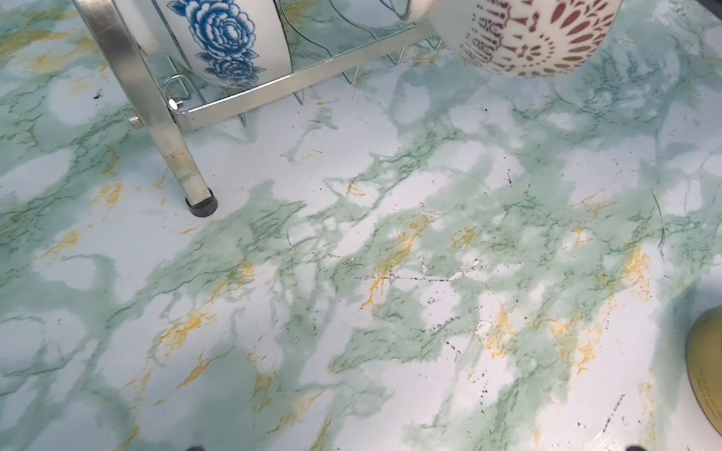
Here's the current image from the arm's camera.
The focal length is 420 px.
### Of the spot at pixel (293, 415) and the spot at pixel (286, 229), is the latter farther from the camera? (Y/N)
Y

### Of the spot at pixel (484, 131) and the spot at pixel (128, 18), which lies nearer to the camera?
the spot at pixel (128, 18)

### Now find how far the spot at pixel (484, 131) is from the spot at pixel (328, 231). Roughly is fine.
15 centimetres

